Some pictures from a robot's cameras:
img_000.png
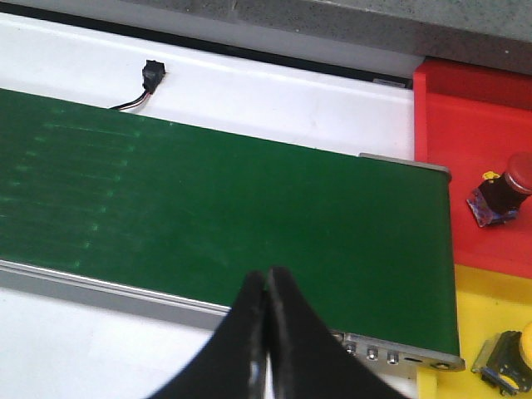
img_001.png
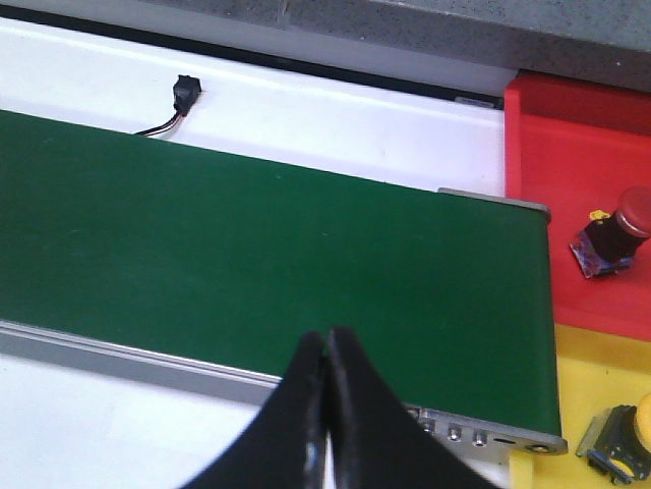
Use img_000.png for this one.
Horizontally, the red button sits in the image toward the right.
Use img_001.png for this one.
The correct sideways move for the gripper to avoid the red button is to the left.
